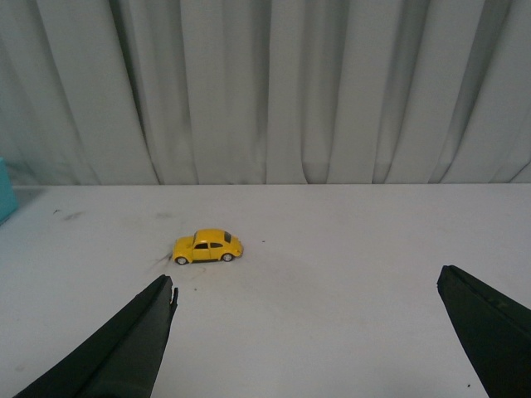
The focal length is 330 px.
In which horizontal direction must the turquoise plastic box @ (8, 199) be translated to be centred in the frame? right
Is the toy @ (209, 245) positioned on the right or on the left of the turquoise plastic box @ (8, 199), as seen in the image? right
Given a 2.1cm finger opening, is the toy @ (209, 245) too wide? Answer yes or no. yes
